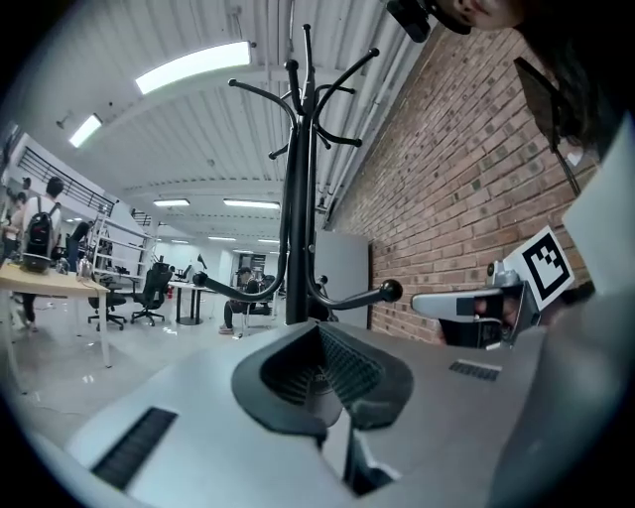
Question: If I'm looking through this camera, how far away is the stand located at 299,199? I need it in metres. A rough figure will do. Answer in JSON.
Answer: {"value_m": 0.2}

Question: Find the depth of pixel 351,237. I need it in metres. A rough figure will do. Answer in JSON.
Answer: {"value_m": 1.3}

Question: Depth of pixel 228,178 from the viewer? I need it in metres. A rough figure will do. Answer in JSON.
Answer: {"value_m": 2.7}

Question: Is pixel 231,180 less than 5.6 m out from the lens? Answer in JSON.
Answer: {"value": true}

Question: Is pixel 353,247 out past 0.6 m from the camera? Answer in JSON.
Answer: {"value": true}

